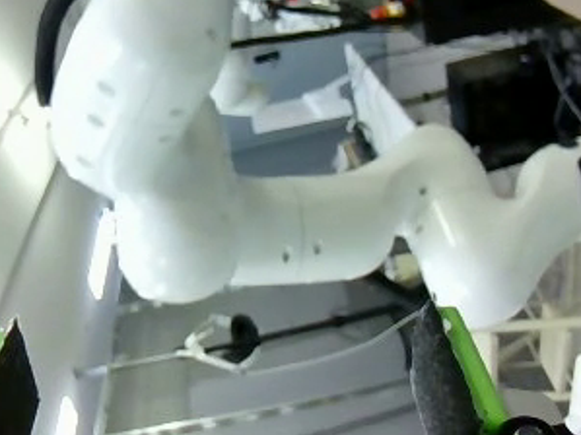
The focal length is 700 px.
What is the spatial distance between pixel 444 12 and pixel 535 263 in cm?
115.2

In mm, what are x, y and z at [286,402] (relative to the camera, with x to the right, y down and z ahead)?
(-4, 1015, 3818)

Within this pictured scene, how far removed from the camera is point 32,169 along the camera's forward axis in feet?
12.459

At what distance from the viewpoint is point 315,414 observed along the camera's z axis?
3720 millimetres

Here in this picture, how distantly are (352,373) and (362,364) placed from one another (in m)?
0.093

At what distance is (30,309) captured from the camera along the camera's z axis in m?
3.314

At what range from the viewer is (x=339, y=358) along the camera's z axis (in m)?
4.059

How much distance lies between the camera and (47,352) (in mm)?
3410

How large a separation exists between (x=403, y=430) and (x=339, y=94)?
5.908 feet

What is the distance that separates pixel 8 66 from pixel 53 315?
142.9 centimetres

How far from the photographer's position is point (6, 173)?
134.71 inches

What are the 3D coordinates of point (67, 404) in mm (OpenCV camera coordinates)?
(-1096, 964, 3385)

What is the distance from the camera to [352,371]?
12.993 feet

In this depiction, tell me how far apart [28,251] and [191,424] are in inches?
50.26

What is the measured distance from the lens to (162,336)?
4.281 meters

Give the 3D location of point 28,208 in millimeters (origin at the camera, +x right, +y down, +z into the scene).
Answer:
(-1383, -32, 3596)

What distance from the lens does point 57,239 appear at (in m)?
3.905
